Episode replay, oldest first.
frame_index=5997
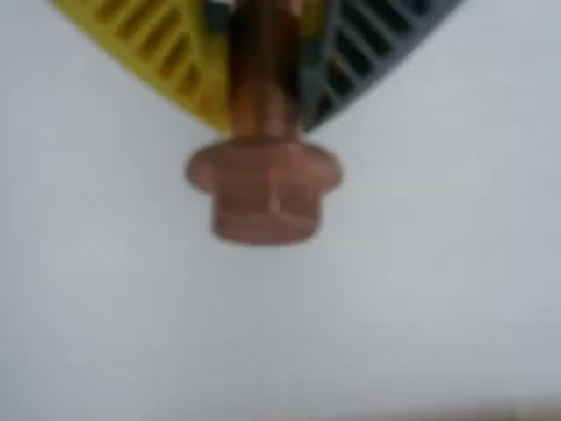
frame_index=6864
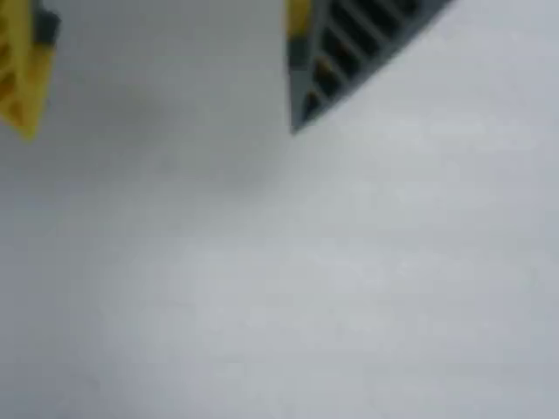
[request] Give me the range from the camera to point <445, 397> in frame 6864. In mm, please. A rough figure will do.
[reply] 135 mm.
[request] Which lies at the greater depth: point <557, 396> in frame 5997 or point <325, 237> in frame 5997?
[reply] The more distant is point <325, 237> in frame 5997.
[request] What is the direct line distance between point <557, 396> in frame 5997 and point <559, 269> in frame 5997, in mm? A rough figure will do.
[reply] Somewhere around 91 mm.
